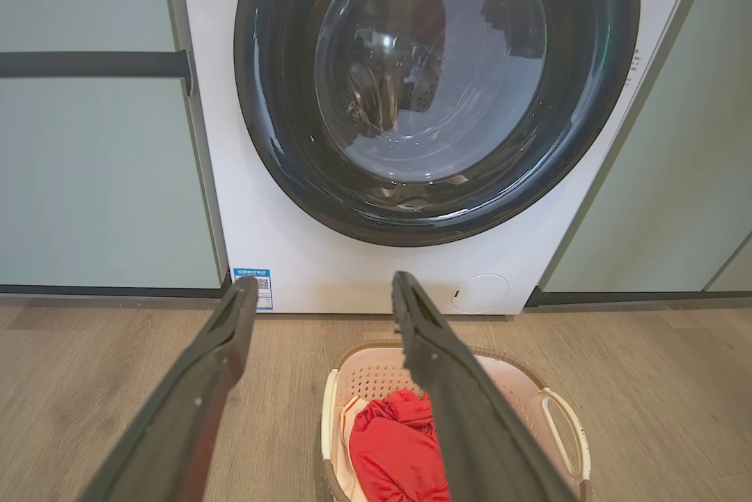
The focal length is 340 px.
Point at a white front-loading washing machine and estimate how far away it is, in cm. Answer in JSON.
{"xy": [414, 117], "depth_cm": 48.3}
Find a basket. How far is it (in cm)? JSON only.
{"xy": [367, 375], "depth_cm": 52.6}
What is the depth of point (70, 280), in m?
0.637
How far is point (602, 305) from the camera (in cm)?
80.4
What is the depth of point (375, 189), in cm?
51.6
